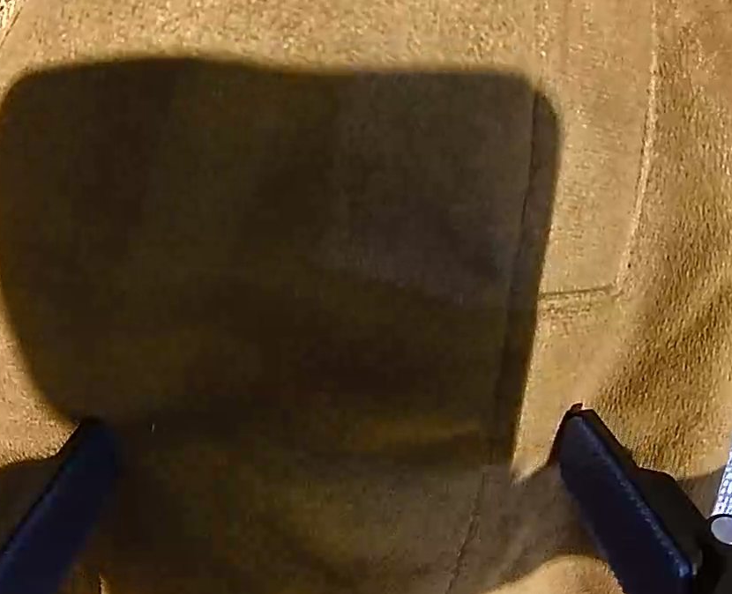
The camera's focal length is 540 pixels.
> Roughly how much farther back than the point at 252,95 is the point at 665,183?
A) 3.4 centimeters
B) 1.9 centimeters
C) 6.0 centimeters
C
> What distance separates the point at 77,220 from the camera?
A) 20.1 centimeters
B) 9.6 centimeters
A
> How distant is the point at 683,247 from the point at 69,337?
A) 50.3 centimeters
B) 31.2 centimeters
B
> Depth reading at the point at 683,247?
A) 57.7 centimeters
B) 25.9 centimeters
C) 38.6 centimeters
B
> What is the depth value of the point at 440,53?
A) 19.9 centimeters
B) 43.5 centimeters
A
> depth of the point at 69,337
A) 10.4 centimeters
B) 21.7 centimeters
B
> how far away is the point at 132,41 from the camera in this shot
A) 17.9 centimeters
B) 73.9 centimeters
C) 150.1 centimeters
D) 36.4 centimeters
A
